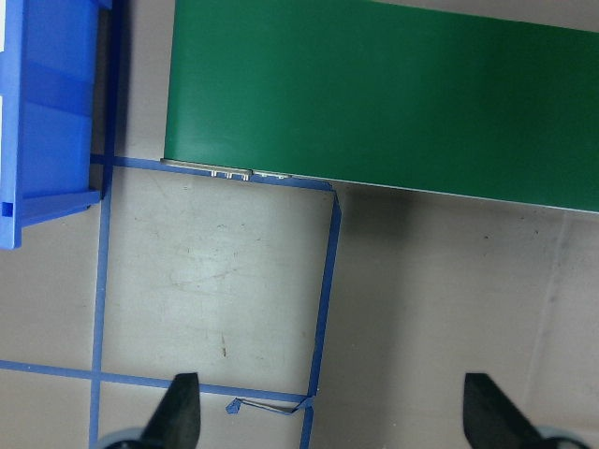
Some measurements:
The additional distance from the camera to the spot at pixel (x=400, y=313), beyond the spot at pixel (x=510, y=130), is 9.5 cm.
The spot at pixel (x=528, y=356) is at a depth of 47.9 cm.
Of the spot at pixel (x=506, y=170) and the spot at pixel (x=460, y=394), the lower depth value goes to the spot at pixel (x=506, y=170).
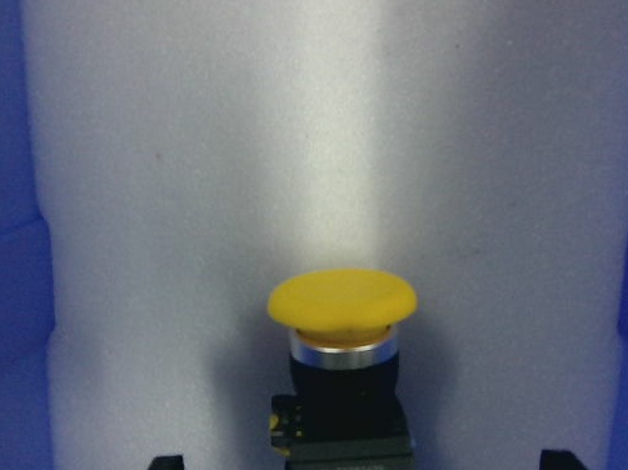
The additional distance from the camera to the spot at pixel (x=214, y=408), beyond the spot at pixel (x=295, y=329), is 2.8 cm.
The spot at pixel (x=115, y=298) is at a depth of 16.9 cm.
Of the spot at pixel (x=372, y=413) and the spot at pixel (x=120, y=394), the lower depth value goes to the spot at pixel (x=372, y=413).
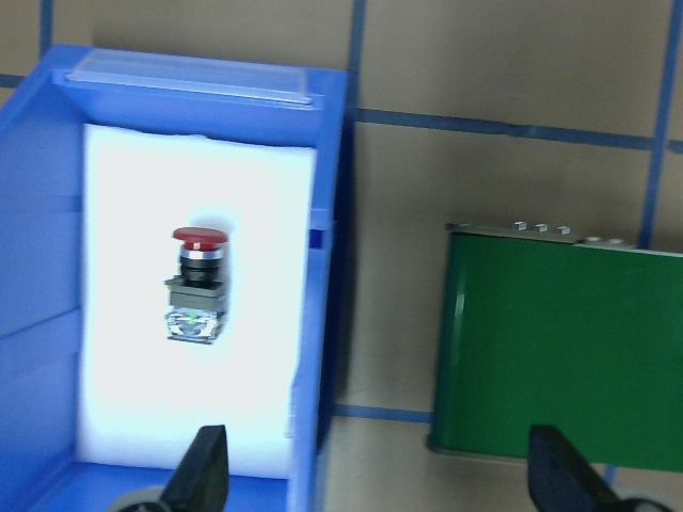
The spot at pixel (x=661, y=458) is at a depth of 33.8 cm.
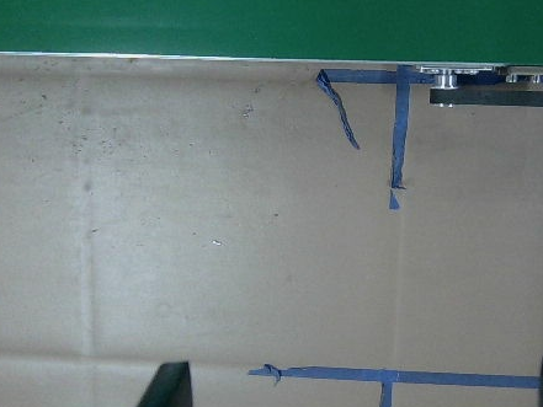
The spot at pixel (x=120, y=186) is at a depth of 46.6 cm.
